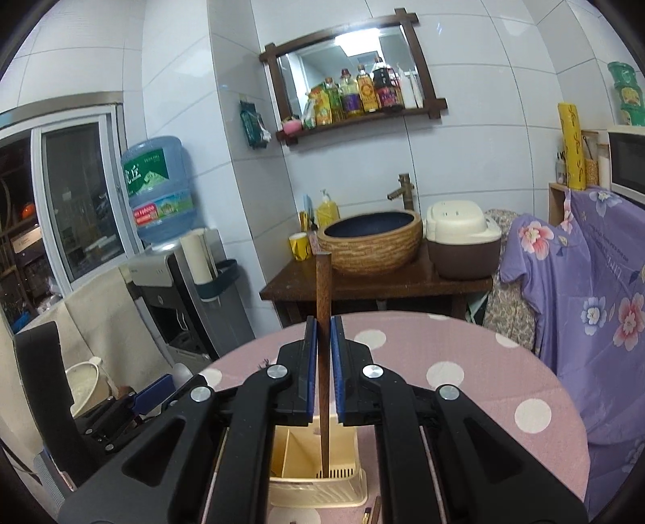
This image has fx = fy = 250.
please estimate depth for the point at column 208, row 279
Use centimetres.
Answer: About 75.6 centimetres
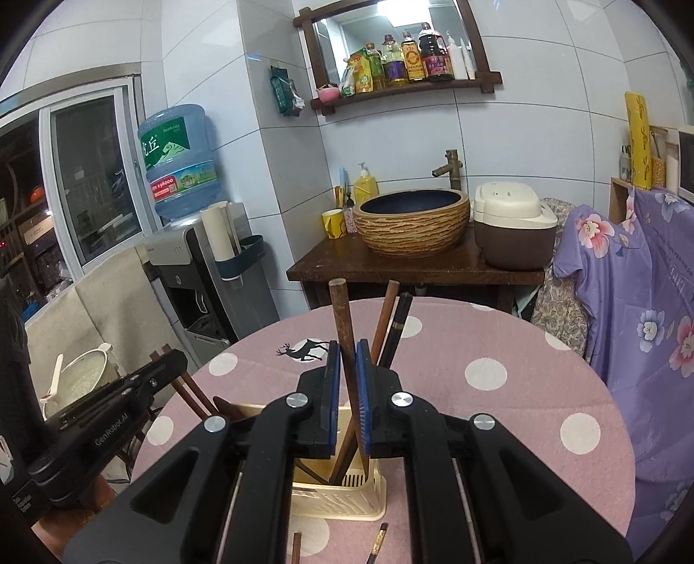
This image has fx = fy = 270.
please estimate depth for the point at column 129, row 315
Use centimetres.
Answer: About 74.7 centimetres
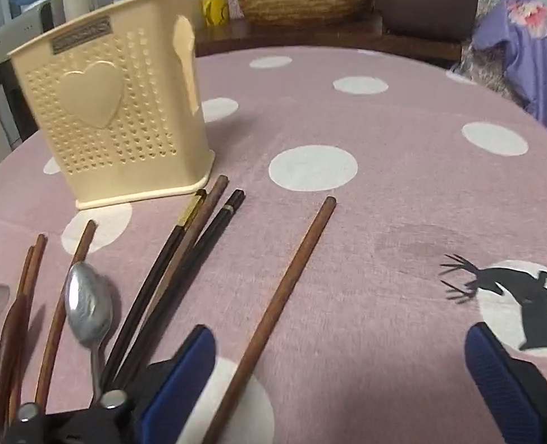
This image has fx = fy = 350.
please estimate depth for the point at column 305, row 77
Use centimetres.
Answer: About 44.9 centimetres
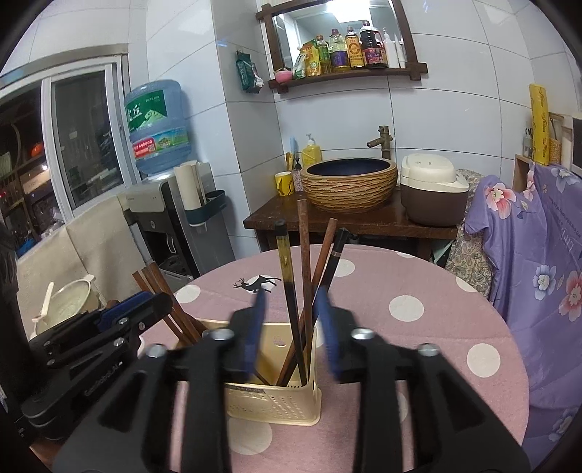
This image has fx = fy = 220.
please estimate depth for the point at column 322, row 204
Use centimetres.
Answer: About 79.1 centimetres
